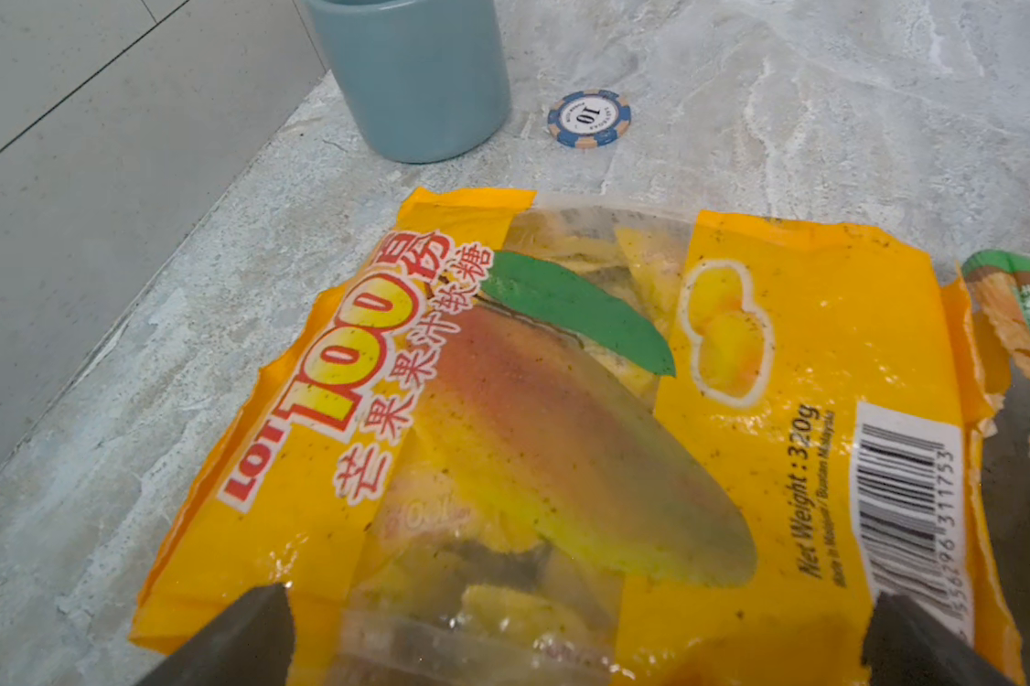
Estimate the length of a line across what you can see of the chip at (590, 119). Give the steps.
True size: about 4.1 cm
Opposite edges: (547, 119), (631, 119)
Size in the image = 631 - 547 = 84 px
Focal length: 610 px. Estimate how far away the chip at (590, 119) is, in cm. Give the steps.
Depth = focal length * true size / size in the image = 610 * 4.1 / 84 = 29.8 cm
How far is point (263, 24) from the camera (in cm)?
35.0
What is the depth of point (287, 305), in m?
0.25
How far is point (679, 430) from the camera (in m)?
0.14
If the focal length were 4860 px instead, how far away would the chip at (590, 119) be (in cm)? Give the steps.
Depth = focal length * true size / size in the image = 4860 * 4.1 / 84 = 237.2 cm
